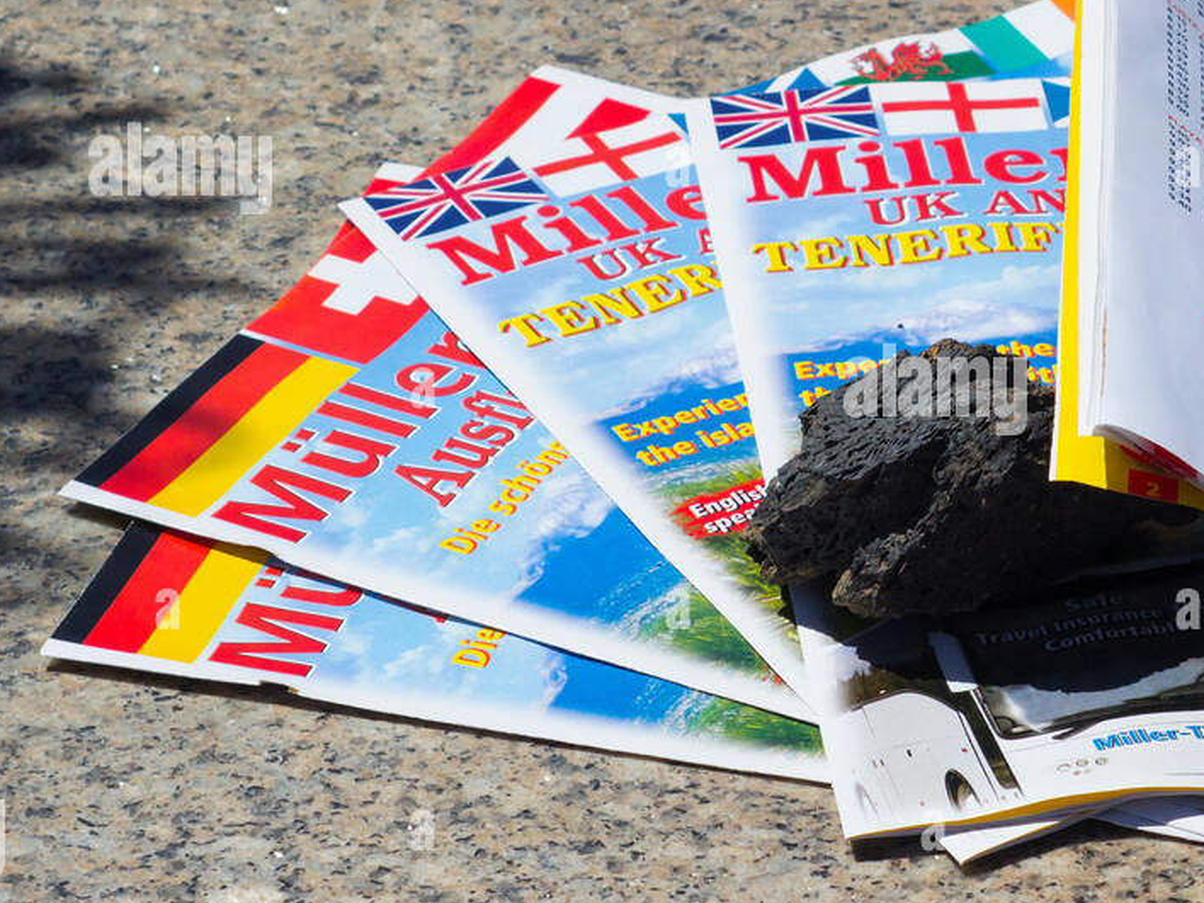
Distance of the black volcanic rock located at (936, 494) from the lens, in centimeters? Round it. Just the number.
83

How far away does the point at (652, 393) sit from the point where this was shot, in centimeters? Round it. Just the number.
92

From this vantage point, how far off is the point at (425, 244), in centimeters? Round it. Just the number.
98

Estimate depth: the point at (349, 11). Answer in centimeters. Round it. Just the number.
112

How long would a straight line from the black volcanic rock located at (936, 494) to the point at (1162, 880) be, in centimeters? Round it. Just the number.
12

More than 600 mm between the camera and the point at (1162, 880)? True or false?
true

